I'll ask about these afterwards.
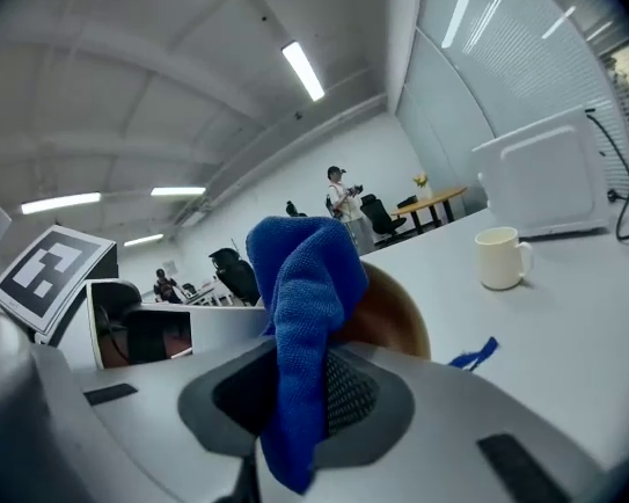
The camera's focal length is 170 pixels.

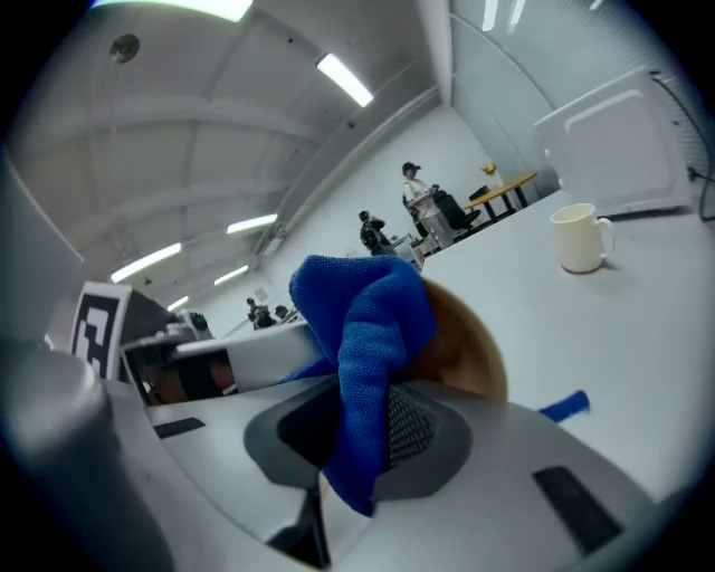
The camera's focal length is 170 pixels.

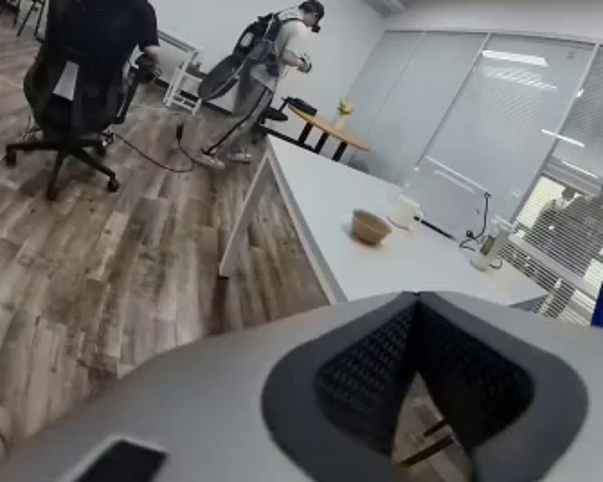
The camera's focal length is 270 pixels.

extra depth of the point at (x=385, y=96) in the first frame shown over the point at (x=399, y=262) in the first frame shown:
2.01 metres
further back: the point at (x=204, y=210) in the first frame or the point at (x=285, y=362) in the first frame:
The point at (x=204, y=210) in the first frame
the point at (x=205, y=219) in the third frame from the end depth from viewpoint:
4.88 metres
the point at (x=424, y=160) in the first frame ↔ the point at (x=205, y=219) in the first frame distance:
5.85 metres
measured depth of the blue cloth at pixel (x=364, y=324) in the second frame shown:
0.09 metres
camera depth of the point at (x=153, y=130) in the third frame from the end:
1.90 metres
